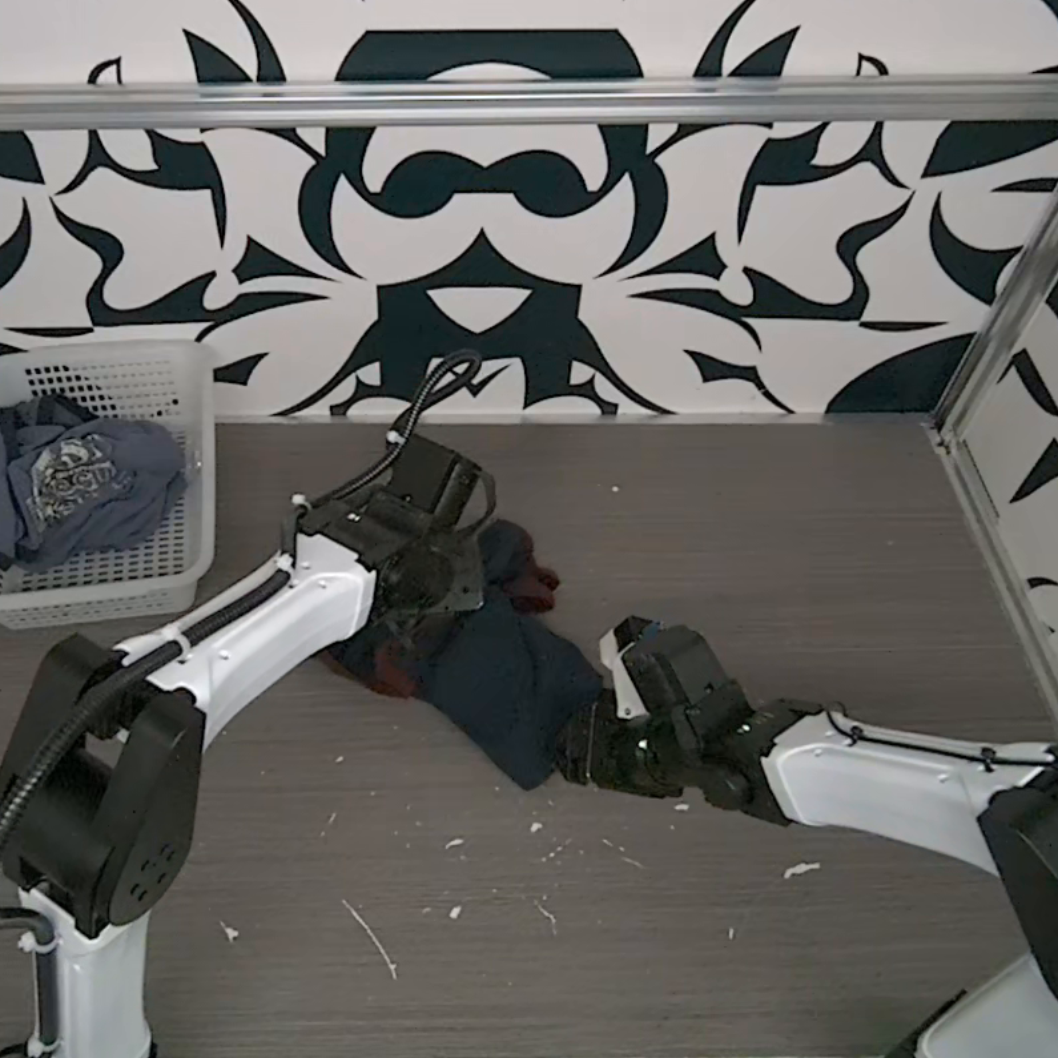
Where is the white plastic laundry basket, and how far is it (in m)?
(169, 387), 1.202 m
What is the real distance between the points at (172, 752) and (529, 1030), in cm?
47.9
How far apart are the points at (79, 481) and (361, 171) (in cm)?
44.4
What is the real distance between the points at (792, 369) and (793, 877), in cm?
62.1
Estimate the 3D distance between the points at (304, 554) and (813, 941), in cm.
55.9
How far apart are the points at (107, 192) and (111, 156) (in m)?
0.039
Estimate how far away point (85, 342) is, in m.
1.194
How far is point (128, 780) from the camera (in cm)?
49.3
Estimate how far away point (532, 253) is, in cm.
110.3
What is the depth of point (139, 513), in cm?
109.5
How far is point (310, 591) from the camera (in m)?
0.616
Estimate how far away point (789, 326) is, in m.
1.192
